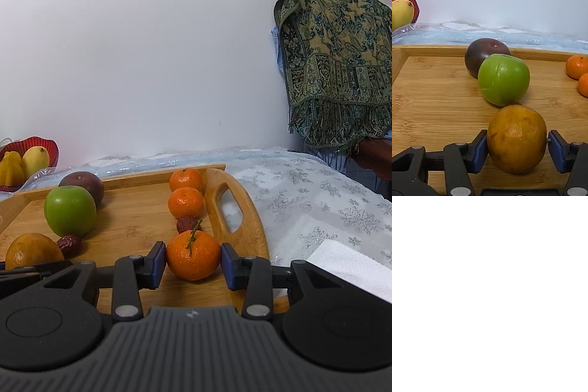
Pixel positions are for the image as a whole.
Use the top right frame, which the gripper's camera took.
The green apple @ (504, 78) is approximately 2.2 inches in width.
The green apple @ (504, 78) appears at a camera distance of 7.9 inches.
